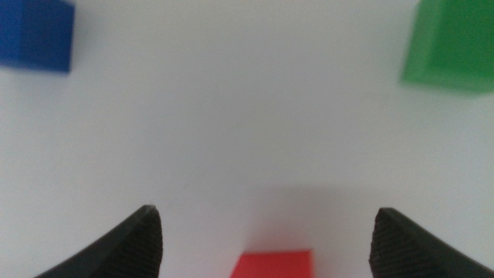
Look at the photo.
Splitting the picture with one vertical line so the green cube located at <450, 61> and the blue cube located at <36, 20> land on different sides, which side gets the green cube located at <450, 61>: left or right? right
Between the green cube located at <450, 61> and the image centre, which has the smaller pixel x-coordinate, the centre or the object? the centre
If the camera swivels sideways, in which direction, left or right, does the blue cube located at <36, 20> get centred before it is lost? left
